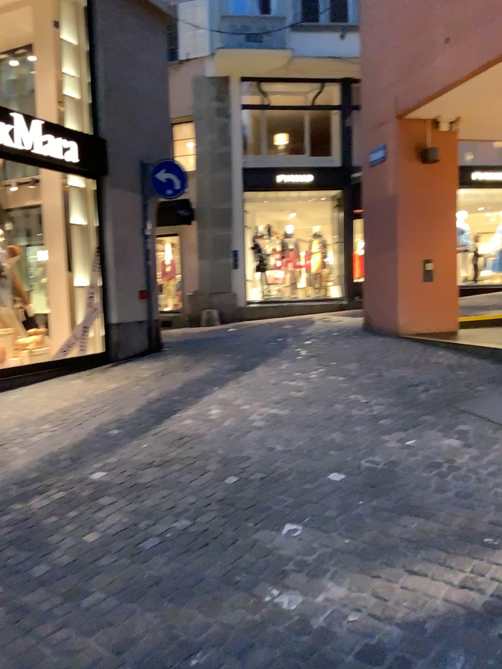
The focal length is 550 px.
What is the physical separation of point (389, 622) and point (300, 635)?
302 millimetres

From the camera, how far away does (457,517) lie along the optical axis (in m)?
2.52

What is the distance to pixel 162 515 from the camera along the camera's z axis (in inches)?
113

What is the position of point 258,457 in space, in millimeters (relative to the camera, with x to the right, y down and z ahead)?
(58, 838, 3566)

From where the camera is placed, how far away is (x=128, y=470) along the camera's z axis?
141 inches

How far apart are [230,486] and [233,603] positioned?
3.58 feet

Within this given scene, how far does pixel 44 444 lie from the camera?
4.29 meters

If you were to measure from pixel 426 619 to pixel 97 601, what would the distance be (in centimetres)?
124

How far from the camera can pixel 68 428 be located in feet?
15.2

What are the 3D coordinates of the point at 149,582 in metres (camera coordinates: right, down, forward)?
(-0.41, 1.05, 2.26)

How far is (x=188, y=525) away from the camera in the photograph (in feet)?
8.96

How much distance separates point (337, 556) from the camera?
90.8 inches

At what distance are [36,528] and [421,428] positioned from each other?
250 centimetres

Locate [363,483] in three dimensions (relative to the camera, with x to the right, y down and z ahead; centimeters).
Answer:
(62, 85, 301)

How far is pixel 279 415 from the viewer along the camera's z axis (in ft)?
14.6

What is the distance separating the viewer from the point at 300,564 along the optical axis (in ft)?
7.46
